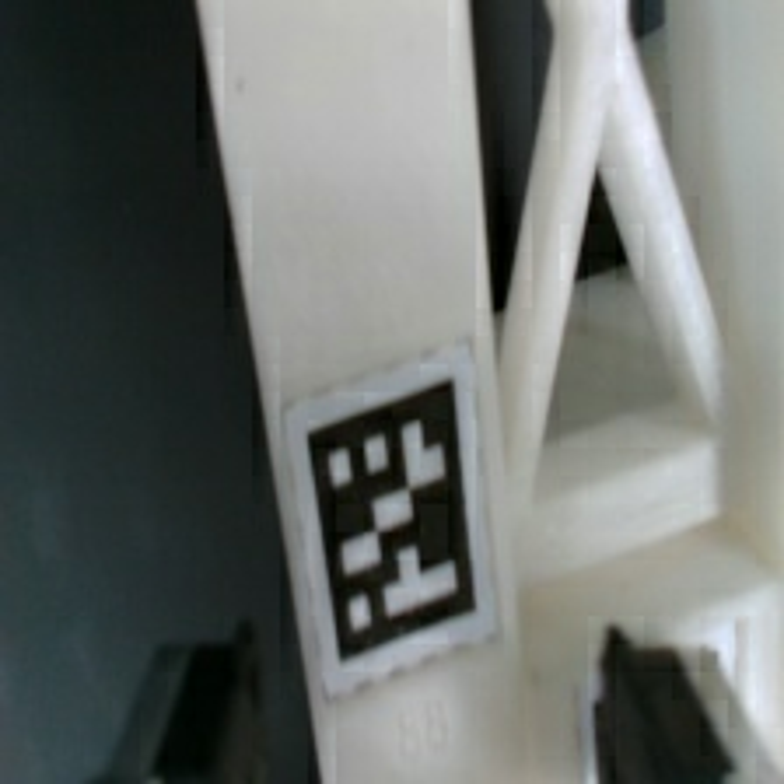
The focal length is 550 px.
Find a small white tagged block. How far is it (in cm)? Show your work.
Pixel: (386, 481)
Edge pixels: (301, 530), (486, 510)
Apparent span = sqrt((486 - 301)^2 + (530 - 510)^2) = 186 px
Actual span: about 2.5 cm
Distance = focal length * actual span / apparent span = 550 * 2.5 / 186 = 7.4 cm
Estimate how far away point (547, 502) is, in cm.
8.6
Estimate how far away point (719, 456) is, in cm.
8.9
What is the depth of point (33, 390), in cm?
16.7
